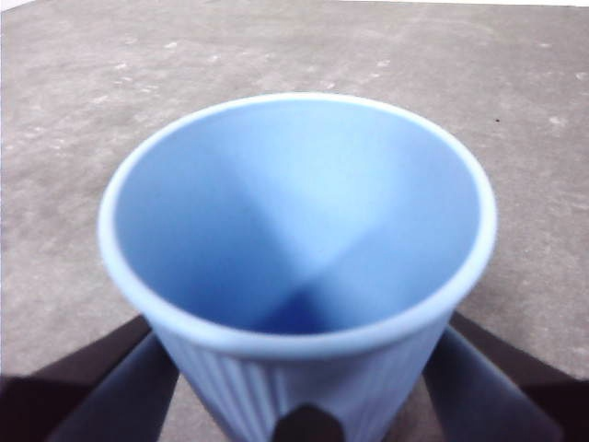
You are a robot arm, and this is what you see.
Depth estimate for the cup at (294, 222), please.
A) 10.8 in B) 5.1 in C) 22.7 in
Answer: B
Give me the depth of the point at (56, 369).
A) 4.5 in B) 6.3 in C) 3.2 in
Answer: C
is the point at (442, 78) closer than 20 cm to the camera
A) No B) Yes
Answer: A
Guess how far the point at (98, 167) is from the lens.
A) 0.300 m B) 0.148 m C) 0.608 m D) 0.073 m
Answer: A
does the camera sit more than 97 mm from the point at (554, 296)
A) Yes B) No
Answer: A
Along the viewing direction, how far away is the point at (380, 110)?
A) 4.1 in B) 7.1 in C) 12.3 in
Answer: A
